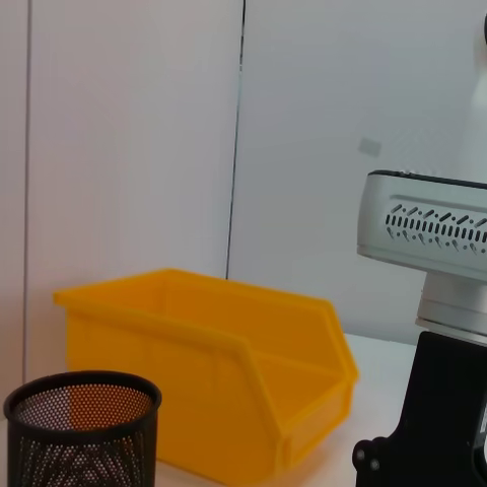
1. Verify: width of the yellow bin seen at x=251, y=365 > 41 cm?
No.
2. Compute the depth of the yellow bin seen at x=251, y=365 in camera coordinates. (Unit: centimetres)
About 42.3 cm.
